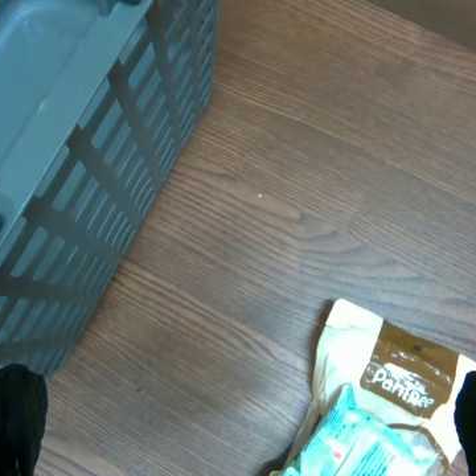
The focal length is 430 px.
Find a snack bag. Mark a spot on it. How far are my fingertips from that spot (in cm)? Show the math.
Where the fingertips would meet: at (241, 391), depth ≈ 9.5 cm
Snack bag: at (390, 376), depth ≈ 35.1 cm
Forward = object depth - fingertip depth = 35.1 - 9.5 = 25.6 cm
Right of the fingertips ≈ 11.9 cm
Down from the fingertips ≈ 7.9 cm
Straight-line distance = sqrt(forward^2 + right^2 + down^2) = sqrt(25.6^2 + 11.9^2 + 7.9^2) = 29.3 cm
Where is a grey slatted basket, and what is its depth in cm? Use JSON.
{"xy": [13, 106], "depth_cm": 42.0}
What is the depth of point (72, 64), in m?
0.176
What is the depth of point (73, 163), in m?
0.194
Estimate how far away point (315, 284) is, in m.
0.409
